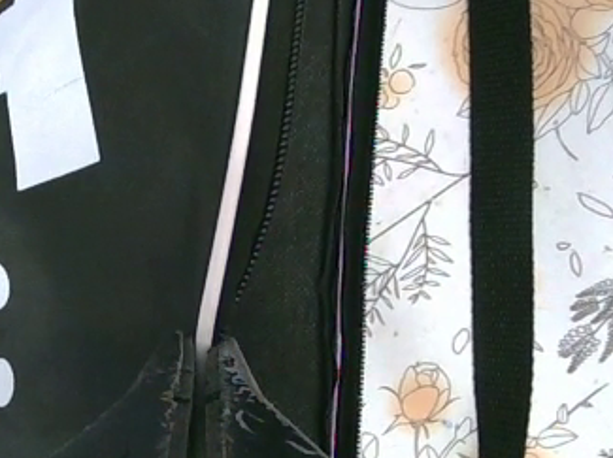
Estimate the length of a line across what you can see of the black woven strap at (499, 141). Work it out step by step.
Real span ≈ 1.9 cm
Endpoints: (469, 141), (532, 141)
Apparent span = 532 − 469 = 63 px
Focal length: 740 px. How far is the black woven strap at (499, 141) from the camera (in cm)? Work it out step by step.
Depth = focal length × real span ÷ apparent span = 740 × 1.9 ÷ 63 = 22.3 cm
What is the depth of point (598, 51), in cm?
23.4
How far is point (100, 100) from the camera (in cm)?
16.8
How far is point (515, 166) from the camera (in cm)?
23.4
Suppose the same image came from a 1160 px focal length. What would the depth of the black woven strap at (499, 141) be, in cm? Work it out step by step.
Depth = focal length × real span ÷ apparent span = 1160 × 1.9 ÷ 63 = 35.0 cm
